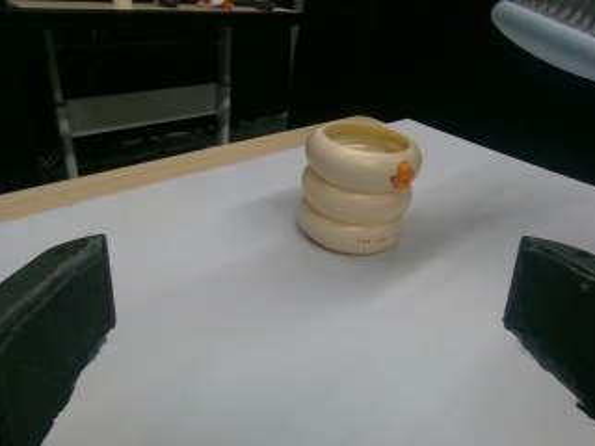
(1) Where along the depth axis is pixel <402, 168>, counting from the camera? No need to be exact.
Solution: Approximately 332 mm.
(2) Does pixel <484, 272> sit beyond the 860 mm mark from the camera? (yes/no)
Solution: No
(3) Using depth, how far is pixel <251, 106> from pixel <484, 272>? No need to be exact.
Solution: Just about 2271 mm.
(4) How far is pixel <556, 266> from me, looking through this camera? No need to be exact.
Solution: The depth is 79 mm.
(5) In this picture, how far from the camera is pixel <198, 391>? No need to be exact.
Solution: 241 mm.
